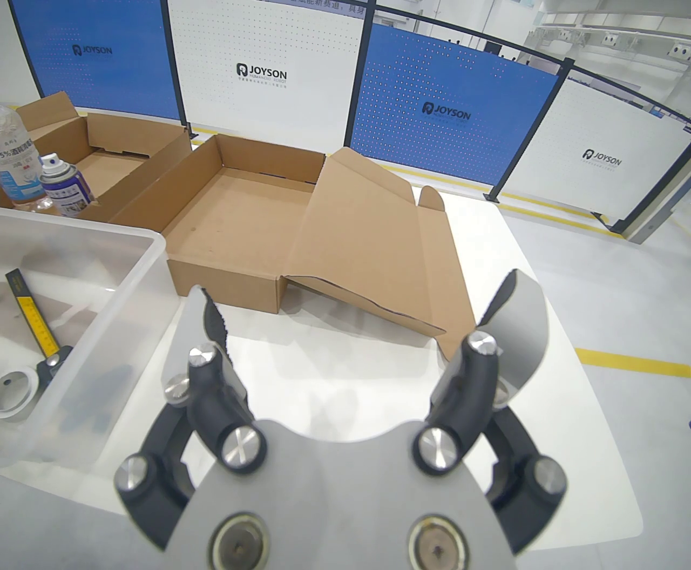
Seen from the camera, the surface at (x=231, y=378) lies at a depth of 8.4 cm.
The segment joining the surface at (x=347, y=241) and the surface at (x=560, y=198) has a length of 298.7 cm.
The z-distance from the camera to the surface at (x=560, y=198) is 239.1 cm.
